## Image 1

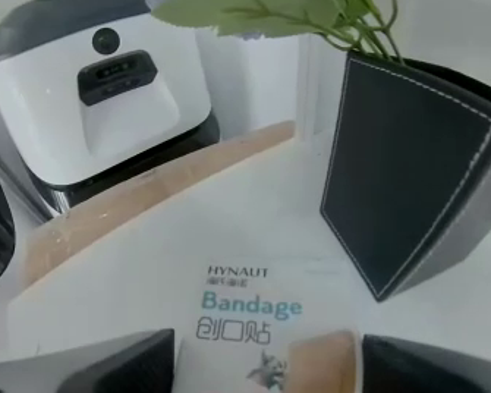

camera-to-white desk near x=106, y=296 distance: 14.2 cm
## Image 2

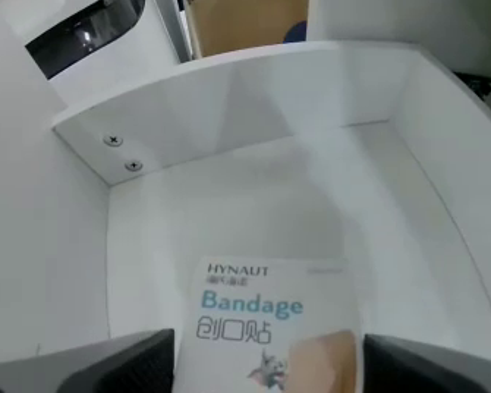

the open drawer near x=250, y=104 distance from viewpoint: 16.7 cm
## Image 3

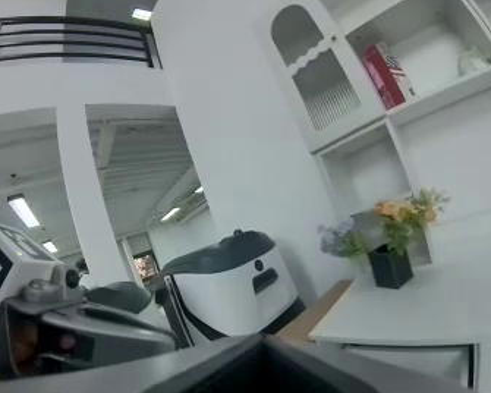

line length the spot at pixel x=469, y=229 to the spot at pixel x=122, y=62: 289.5 cm
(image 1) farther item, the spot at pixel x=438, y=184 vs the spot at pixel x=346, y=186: the spot at pixel x=346, y=186
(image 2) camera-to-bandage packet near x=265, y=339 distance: 7.8 cm
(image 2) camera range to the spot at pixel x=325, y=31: 15.2 cm
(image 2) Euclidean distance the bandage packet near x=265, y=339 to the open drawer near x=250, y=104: 15.6 cm
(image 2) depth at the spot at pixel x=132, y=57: 47.4 cm
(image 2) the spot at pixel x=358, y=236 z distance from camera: 14.7 cm
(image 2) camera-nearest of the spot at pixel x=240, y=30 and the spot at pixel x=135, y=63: the spot at pixel x=240, y=30
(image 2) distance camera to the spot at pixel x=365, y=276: 13.3 cm
